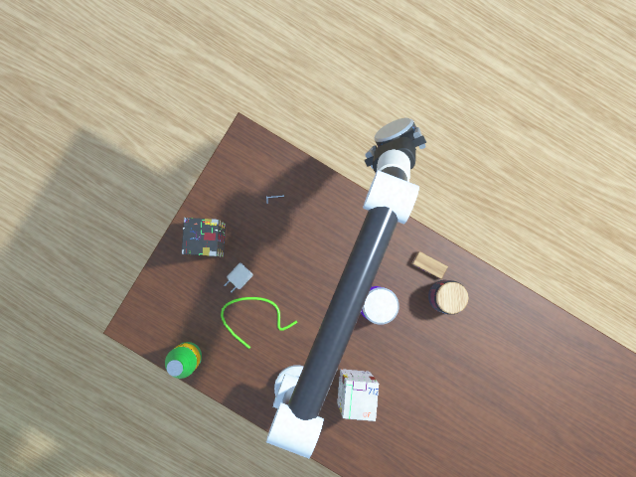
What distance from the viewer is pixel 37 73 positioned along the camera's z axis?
278.5cm

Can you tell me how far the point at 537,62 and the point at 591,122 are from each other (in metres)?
0.238

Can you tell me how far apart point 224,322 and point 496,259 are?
1064mm

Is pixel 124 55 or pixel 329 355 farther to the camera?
pixel 124 55

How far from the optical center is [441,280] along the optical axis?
2.028 metres

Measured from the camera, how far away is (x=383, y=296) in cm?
193.9

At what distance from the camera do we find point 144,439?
2.768 metres

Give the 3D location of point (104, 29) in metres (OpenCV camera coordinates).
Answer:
(-0.613, -0.601, 2.794)

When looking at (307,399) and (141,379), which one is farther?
(141,379)

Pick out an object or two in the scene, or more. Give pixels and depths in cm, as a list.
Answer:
- box (203, 237): 182.6 cm

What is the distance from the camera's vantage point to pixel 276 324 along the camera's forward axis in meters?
2.041

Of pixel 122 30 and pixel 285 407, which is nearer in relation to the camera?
pixel 285 407

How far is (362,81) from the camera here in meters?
2.814

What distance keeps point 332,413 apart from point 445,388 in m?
0.245

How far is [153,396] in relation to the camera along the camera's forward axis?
2772 mm

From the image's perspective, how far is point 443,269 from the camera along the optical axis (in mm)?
2028

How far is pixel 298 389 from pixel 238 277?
0.464 metres

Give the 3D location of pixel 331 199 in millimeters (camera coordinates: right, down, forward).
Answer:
(28, -83, 2051)
